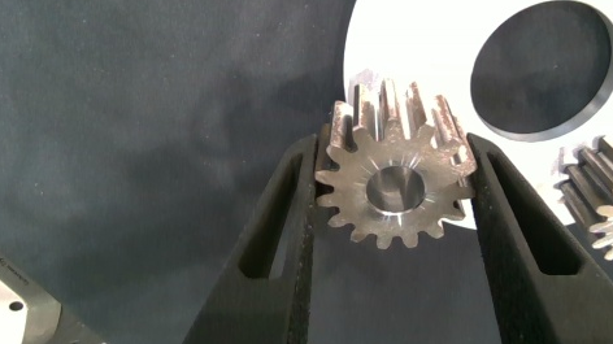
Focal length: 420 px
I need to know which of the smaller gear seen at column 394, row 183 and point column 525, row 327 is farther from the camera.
the smaller gear seen at column 394, row 183
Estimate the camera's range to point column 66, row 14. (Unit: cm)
16 cm
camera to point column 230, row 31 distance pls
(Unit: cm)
15 cm
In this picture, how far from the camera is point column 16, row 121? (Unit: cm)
18 cm
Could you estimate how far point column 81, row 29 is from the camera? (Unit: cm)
16 cm
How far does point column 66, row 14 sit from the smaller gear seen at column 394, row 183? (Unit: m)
0.13 m
